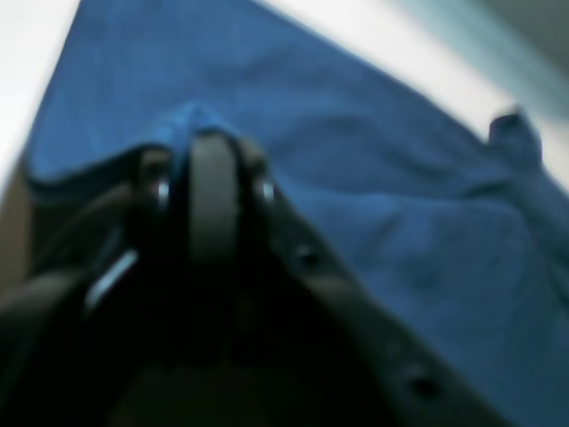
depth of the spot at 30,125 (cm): 30
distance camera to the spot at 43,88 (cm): 31
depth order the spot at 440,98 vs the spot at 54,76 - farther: spot at 440,98
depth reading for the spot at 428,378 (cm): 7
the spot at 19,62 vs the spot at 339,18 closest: spot at 19,62
